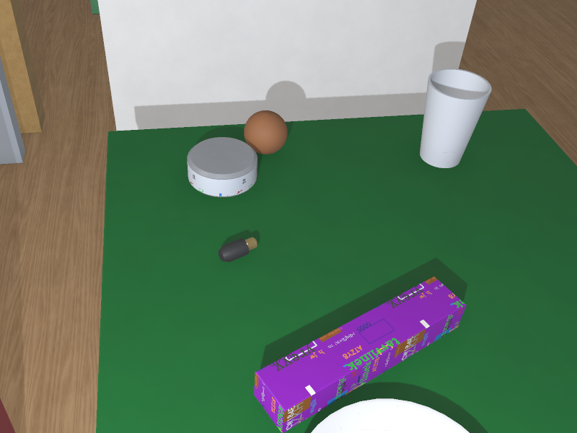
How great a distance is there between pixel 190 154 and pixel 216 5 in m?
0.371

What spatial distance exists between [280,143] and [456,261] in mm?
265

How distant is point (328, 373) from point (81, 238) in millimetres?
1485

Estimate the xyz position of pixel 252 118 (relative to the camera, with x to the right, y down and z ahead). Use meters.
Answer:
(-0.046, -0.124, 0.782)

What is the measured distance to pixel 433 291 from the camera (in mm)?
596

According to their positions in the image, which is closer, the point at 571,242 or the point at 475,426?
the point at 475,426

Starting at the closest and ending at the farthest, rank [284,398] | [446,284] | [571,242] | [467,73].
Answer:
[284,398] < [446,284] < [571,242] < [467,73]

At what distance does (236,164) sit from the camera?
28.77 inches

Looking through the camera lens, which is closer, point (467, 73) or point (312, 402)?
point (312, 402)

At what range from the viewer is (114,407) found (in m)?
0.521

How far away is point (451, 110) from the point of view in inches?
29.37

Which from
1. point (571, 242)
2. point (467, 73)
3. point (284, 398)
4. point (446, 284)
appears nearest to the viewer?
point (284, 398)

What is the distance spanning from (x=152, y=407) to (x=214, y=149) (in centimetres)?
33.7

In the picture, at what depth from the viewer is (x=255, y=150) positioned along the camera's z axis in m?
0.791

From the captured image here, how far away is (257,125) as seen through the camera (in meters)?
0.773

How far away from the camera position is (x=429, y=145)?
0.798m

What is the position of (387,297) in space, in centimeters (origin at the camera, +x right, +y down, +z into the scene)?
(10.2, 8.4, 63.4)

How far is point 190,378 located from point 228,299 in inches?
3.86

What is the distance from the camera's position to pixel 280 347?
578mm

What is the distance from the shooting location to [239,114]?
1141mm

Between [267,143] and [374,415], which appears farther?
[267,143]

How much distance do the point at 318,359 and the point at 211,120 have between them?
2.297 feet

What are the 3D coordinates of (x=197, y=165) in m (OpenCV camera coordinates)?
(-0.108, -0.060, 0.725)
